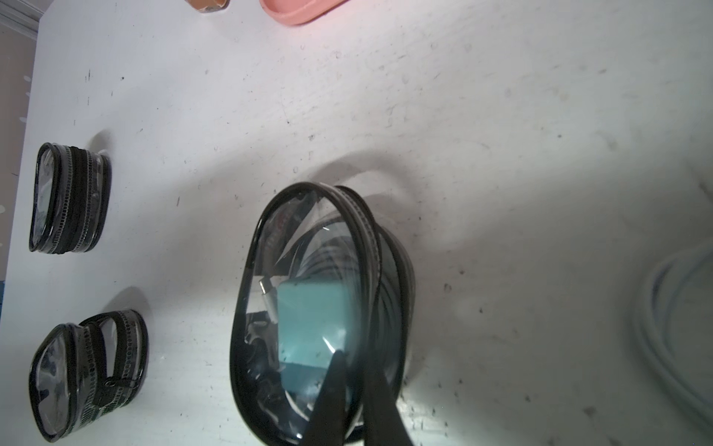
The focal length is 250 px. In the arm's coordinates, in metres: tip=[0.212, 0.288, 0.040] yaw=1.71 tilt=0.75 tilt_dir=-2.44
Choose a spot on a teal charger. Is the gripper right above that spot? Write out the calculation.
Teal charger: at (312, 320)
Going straight down, the gripper lands at: (355, 363)
Offset right in the image ≈ -0.019 m
Offset up in the image ≈ 0.013 m
Image right, in the arm's axes = (cos(yaw), sin(yaw)) = (cos(1.71), sin(1.71)) = (-0.139, 0.990)
Image up, in the arm's axes = (-sin(yaw), cos(yaw)) = (-0.990, -0.139)
Move = offset right × image right + offset up × image up = -0.019 × (-0.139, 0.990) + 0.013 × (-0.990, -0.139) = (-0.010, -0.021) m
Goal = tip + move = (0.212, 0.288) + (-0.010, -0.021) = (0.202, 0.267) m
Distance to move = √((-0.010)² + (-0.021)²) = 0.023 m
Lined up (within 0.02 m)? 0.023 ≥ 0.02, so no
